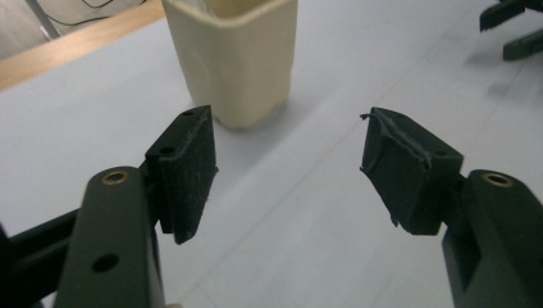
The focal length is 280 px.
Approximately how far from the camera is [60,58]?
35.7cm

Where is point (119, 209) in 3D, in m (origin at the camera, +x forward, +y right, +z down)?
(0.066, -0.036, 0.013)

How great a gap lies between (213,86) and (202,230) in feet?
0.363

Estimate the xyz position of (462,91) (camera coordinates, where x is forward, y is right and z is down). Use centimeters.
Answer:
(29.6, 20.5, -6.7)

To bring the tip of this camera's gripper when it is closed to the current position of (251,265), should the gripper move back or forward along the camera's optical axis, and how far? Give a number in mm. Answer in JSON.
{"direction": "forward", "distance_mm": 84}

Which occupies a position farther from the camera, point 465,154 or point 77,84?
point 77,84

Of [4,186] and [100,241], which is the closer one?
[100,241]

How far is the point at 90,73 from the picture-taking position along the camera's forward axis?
1.016 feet

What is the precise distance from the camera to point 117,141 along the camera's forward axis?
0.253 metres

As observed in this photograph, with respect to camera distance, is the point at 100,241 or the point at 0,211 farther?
the point at 0,211

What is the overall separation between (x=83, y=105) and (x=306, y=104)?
8.89 inches

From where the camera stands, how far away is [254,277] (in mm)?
187

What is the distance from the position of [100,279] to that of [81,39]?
44.4 cm

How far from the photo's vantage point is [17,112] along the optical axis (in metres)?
0.274

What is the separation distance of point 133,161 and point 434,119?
285 millimetres

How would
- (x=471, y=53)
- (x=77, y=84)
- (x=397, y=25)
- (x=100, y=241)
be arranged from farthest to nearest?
(x=397, y=25)
(x=471, y=53)
(x=77, y=84)
(x=100, y=241)

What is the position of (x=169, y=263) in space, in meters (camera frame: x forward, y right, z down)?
(0.191, -0.070, 0.076)

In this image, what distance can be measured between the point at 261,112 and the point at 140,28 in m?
0.271

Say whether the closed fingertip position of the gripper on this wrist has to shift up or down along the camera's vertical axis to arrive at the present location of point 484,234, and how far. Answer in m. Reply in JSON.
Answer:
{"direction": "down", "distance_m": 0.023}

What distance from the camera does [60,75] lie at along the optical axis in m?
0.307

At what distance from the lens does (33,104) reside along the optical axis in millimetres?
281

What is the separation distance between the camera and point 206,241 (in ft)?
0.659

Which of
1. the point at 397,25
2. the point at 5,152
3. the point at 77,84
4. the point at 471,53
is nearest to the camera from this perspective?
the point at 5,152

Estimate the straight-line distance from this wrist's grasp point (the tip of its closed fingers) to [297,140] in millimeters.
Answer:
149

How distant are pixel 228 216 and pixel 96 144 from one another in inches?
5.66

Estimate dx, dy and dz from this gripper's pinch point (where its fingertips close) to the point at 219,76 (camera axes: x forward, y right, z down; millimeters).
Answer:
(96, -43, -52)

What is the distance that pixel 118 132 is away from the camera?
0.853ft
